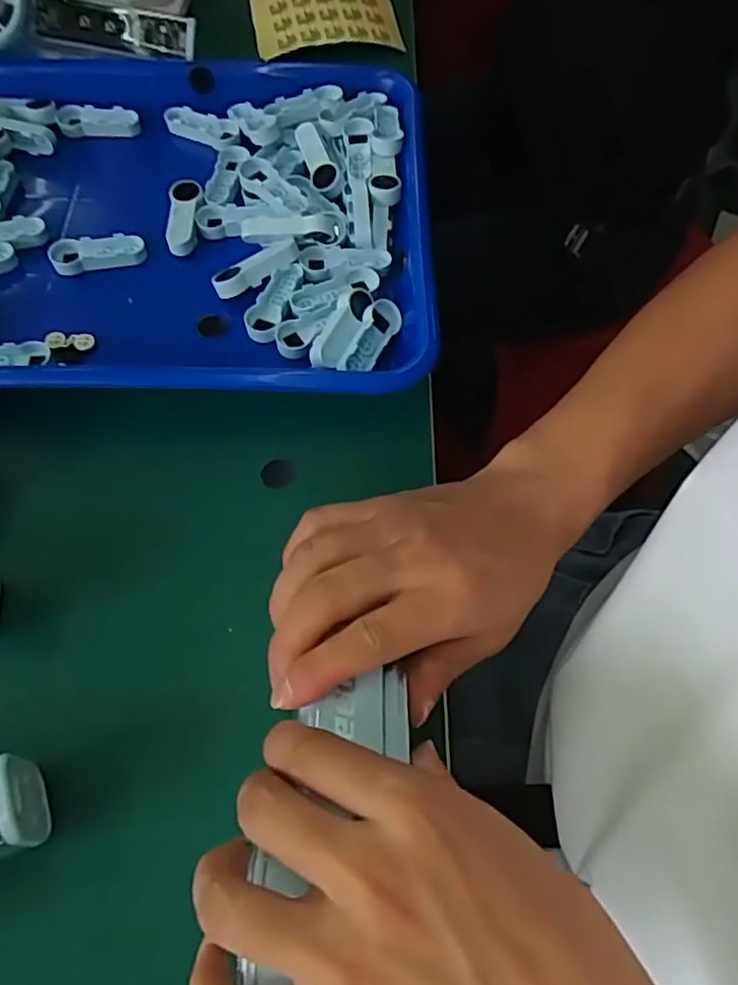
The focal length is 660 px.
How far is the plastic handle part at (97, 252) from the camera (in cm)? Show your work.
Edges: (48, 259), (146, 250)
Actual size ≈ 5.5 cm
Size in pixels = √((146 - 48)² + (259 - 250)²) = 98 px
Depth = focal length × actual size / size in pixels = 660 × 5.5 / 98 = 37.0 cm
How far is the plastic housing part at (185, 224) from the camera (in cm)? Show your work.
Edges: (186, 179), (180, 257)
Actual size ≈ 4.4 cm
Size in pixels = √((186 - 180)² + (257 - 179)²) = 78 px
Depth = focal length × actual size / size in pixels = 660 × 4.4 / 78 = 37.2 cm
